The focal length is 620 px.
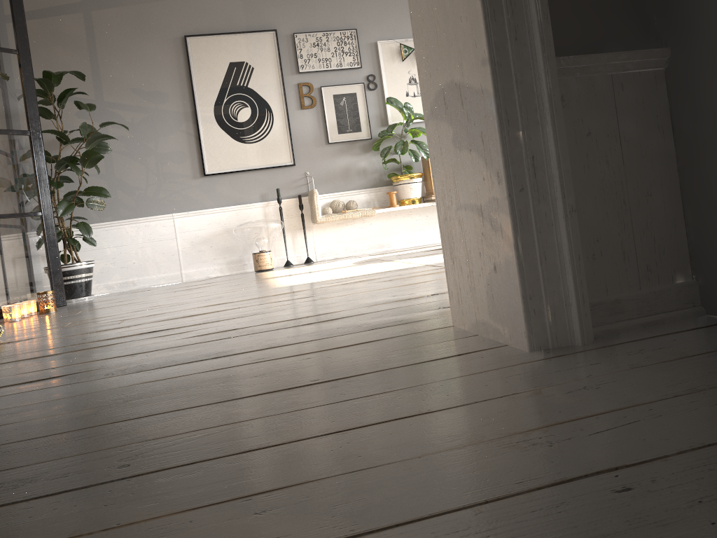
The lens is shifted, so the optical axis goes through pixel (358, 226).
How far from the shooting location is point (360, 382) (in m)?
1.22

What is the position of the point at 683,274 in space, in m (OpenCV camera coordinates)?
(0.72, 0.11, 1.38)

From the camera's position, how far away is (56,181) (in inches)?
193

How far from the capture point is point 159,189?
535 centimetres

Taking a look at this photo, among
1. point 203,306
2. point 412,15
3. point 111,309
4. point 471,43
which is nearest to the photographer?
point 471,43

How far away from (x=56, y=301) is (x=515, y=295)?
12.5ft

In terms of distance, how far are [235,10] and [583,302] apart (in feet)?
16.4

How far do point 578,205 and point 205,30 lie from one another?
4821mm

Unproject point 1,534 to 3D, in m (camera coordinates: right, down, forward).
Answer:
(-0.43, 0.37, 0.74)

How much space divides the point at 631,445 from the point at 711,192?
773mm

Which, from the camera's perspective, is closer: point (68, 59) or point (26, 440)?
point (26, 440)

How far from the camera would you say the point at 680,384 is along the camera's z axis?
3.08 feet

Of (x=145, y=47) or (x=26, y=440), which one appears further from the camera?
(x=145, y=47)

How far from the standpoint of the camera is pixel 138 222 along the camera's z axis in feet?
17.4

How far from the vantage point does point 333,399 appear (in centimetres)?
112

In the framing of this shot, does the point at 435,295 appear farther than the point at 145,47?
No

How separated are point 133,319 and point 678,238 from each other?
2.40 m

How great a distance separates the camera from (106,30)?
5.28 m

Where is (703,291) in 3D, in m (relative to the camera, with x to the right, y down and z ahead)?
(0.76, 0.14, 1.36)

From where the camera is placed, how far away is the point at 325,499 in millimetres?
713

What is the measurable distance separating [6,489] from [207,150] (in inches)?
186

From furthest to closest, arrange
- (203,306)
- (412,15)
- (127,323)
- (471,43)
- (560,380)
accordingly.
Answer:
1. (203,306)
2. (127,323)
3. (412,15)
4. (471,43)
5. (560,380)

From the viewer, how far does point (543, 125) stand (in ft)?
4.13
